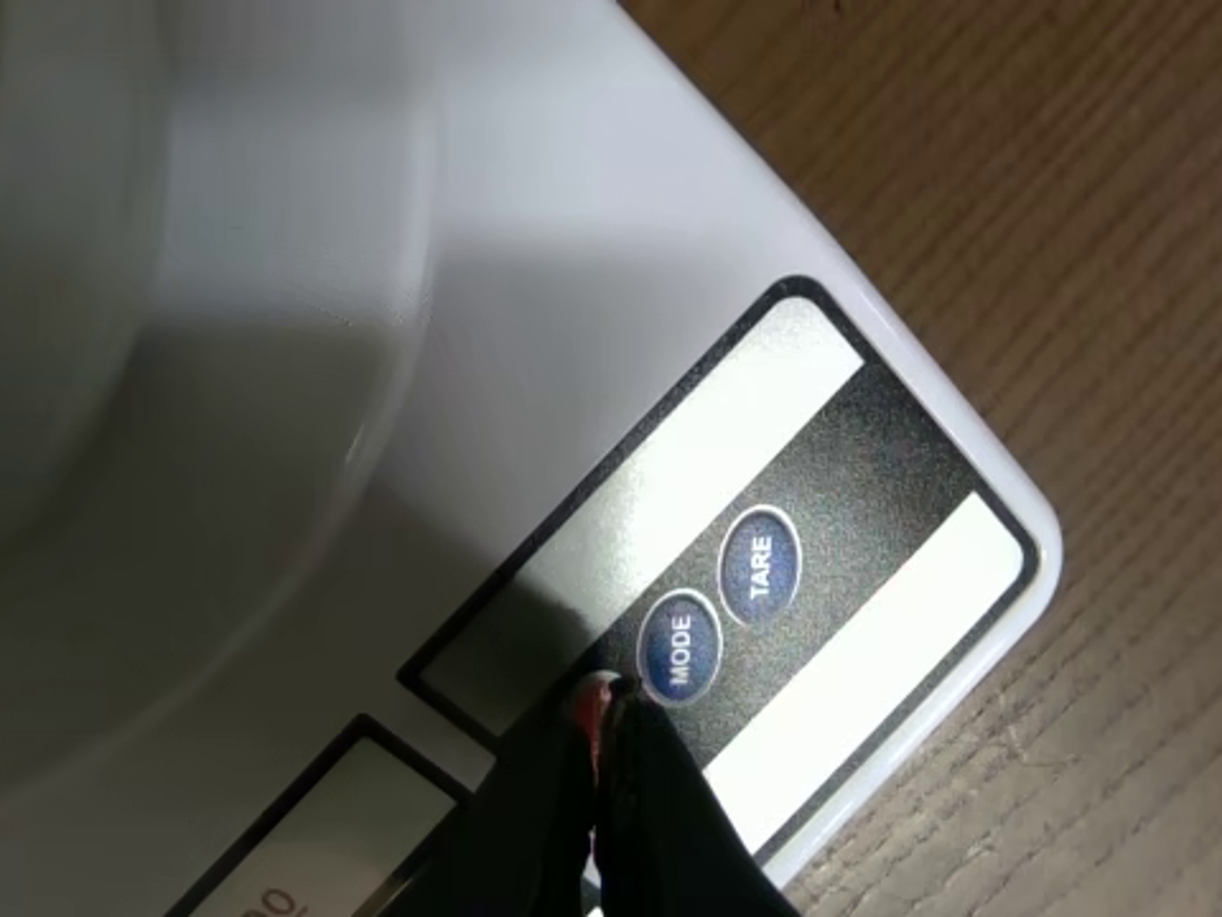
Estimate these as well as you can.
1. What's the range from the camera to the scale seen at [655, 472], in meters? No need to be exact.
0.10 meters.
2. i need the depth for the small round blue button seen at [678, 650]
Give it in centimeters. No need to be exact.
10 centimeters.
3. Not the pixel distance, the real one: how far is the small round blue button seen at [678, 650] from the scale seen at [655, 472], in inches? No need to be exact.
1 inch.
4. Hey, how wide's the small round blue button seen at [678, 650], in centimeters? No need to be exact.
1 centimeter.
